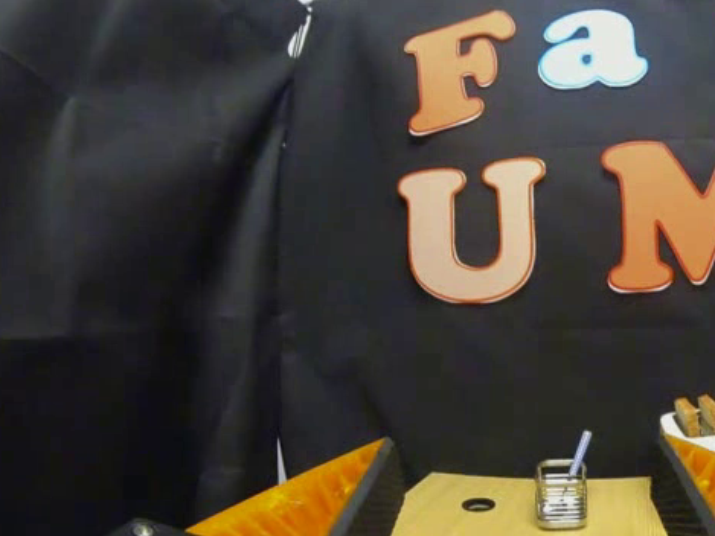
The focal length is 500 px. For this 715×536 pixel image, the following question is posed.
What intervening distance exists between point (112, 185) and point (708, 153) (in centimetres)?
98.5

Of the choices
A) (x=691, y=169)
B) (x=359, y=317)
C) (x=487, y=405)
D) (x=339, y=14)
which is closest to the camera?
(x=691, y=169)

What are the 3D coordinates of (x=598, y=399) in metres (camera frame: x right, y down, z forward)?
(0.384, 0.262, 0.737)

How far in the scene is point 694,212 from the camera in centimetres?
66.8

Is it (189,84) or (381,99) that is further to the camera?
(381,99)

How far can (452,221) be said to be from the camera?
2.968 feet

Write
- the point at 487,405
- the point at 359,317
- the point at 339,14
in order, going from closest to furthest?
the point at 487,405 < the point at 359,317 < the point at 339,14

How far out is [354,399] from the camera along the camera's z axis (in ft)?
3.226

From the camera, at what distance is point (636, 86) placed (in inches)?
29.56

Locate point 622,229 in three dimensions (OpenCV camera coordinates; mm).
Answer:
(430, -72, 732)

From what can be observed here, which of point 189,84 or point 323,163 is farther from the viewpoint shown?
point 323,163

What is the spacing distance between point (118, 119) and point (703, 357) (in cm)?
105.5

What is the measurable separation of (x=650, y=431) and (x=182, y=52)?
1.155 metres

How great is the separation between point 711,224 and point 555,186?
28.2cm

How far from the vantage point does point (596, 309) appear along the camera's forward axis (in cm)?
74.8

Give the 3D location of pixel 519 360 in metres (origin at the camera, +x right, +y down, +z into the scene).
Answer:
(0.270, 0.186, 0.817)

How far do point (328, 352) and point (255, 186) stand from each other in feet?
1.357

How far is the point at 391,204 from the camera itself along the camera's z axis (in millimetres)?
982

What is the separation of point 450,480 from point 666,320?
489 millimetres

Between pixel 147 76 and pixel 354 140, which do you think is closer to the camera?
pixel 147 76

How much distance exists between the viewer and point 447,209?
0.912 metres

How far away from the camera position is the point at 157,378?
0.794m

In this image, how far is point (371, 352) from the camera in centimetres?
97.6
